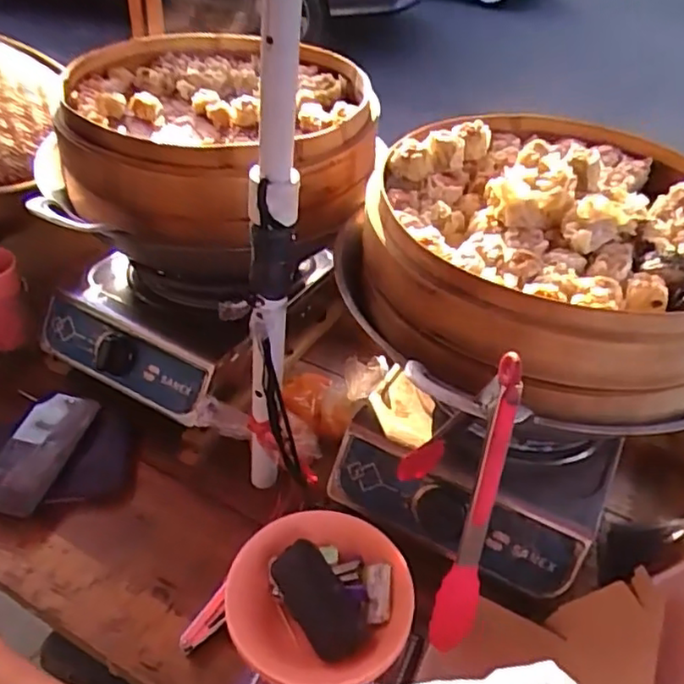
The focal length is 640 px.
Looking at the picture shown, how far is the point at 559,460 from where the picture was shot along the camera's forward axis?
0.696m

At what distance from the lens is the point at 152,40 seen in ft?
2.948

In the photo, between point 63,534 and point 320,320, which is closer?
point 63,534

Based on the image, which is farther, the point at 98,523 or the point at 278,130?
the point at 98,523

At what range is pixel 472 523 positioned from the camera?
1.639 ft

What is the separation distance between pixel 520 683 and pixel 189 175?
1.812ft

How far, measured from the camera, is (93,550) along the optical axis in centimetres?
70.2

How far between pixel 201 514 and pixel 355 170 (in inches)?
17.55

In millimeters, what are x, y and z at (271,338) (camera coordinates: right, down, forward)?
(-69, -4, 624)

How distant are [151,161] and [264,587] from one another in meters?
0.445

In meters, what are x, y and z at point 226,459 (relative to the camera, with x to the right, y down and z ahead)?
(-0.145, 0.147, 0.809)

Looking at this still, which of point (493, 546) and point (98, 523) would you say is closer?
point (493, 546)

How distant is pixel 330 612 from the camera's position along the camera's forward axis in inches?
23.99

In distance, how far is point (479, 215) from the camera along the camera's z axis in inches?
24.78

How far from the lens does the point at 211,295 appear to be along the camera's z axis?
0.836 metres

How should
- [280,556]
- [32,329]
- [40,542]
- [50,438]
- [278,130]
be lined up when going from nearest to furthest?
[278,130] < [280,556] < [40,542] < [50,438] < [32,329]

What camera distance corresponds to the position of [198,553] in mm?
724

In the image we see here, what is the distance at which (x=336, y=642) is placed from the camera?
1.963 ft

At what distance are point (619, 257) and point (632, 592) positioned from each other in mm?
288

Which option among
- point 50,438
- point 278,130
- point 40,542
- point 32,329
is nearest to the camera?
point 278,130

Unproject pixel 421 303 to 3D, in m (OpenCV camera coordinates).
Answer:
(0.070, -0.034, 0.567)

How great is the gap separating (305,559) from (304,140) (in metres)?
0.435

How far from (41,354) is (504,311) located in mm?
669
